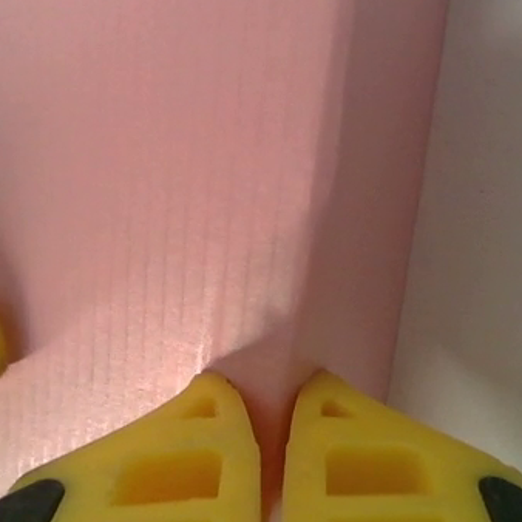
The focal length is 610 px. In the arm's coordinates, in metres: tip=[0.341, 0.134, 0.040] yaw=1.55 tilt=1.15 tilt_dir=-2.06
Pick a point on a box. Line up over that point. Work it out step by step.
Box: pixel (155, 88)
Spot straight below the gripper: (447, 371)
Error right in the image ≈ -0.011 m
Error up in the image ≈ 0.050 m
Image right, in the arm's axes = (cos(yaw), sin(yaw)) = (cos(1.55), sin(1.55)) = (0.021, 1.000)
Image up, in the arm's axes = (-sin(yaw), cos(yaw)) = (-1.000, 0.021)
Move = error right × image right + error up × image up = -0.011 × (0.021, 1.000) + 0.050 × (-1.000, 0.021) = (-0.050, -0.010) m
Target = tip + move = (0.341, 0.134) + (-0.050, -0.010) = (0.291, 0.124) m
Distance to move = √((-0.050)² + (-0.010)²) = 0.051 m
Lined up before the move (within 0.02 m)? 0.051 ≥ 0.02, so no
